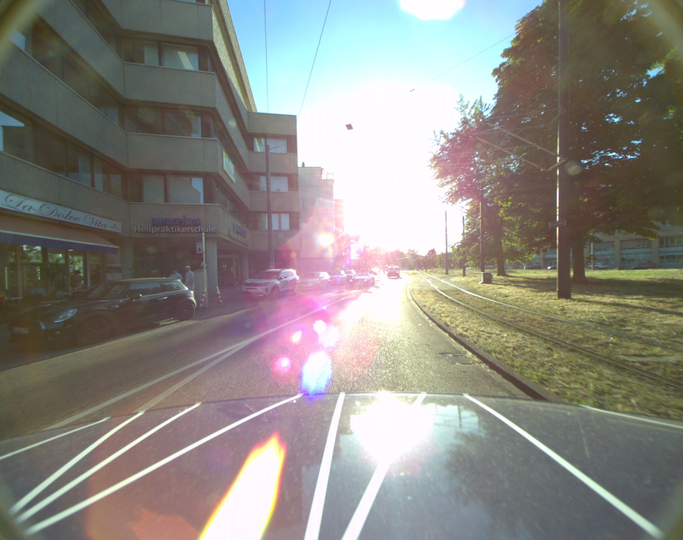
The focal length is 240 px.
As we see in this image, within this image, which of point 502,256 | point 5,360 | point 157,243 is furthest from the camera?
point 502,256

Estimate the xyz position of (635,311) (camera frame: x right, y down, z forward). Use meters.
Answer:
(8.34, 1.10, 6.83)

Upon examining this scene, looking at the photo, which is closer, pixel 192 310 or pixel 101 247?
pixel 192 310

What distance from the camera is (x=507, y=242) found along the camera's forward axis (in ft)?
81.5

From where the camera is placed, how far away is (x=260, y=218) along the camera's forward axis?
91.2 ft

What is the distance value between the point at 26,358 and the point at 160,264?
18.1 m

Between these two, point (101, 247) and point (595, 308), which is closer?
point (595, 308)

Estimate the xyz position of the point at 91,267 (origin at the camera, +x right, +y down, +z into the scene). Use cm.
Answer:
(-1437, -29, 1369)

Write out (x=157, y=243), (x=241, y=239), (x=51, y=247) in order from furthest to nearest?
(x=241, y=239), (x=157, y=243), (x=51, y=247)

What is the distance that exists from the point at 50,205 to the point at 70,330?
8.01 meters

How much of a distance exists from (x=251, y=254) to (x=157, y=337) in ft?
72.8

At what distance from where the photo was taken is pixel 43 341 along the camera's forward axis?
4.91 metres

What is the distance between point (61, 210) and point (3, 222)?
1.89 meters

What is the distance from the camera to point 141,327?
6.53 metres

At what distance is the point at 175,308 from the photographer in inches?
295

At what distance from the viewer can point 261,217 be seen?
2466cm

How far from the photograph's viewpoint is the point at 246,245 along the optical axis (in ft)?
67.9

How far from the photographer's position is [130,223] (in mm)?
13537

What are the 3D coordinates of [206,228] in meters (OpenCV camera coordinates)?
(-8.12, -2.63, 14.28)

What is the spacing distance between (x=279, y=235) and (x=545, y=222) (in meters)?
20.9

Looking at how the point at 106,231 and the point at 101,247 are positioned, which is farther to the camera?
the point at 106,231

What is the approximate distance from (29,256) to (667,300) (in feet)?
85.3

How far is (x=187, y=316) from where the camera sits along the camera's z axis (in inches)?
315
